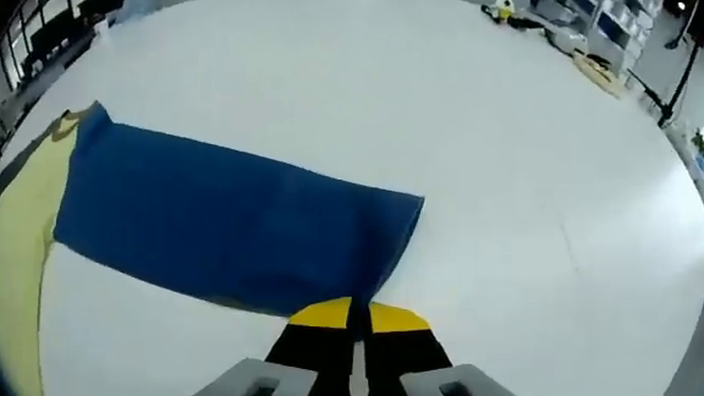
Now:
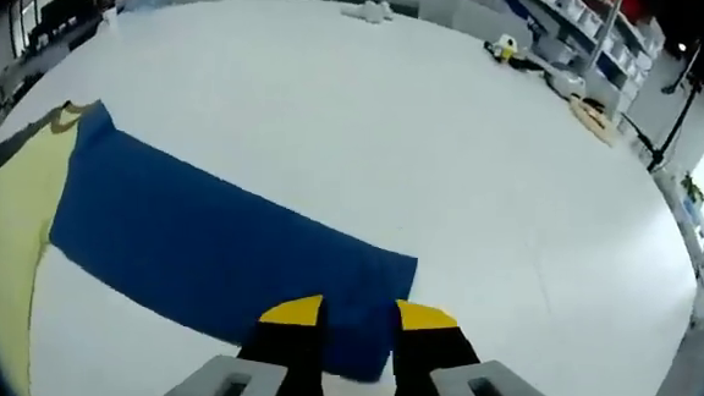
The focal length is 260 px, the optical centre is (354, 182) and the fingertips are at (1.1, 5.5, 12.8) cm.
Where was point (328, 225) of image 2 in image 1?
[336, 178]
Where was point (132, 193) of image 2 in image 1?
[134, 177]
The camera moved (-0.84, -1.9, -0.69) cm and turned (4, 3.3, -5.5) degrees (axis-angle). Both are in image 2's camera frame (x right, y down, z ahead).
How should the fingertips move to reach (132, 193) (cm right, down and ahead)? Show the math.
Match in image 1: (134, 177)
Lens distortion: large, but it has little effect on this depth
Without the rotation = (134, 177) rotated by (-4, -3.3, 5.5) degrees = (108, 172)
Shift in x = 108 - 132 = -24 px
Pixels from centre = 108 - 354 = -246 px
Depth = (focal length * move right - pixels from centre * move ahead) / shift = (260 * (-0.84) - (-246) * (-0.69)) / (-24) = (-218.4 - 169.74) / (-24) = -388.14 / (-24) = 16.2 cm
Right of the camera: about -19.0 cm
Down from the camera: about 0.9 cm
From the fingertips = (right, down, depth) - fingertips = (-19.0, 0.9, 16.2) - (1.1, 5.5, 12.8) = (-20.1, -4.6, 3.4) cm
Between the fingers? no
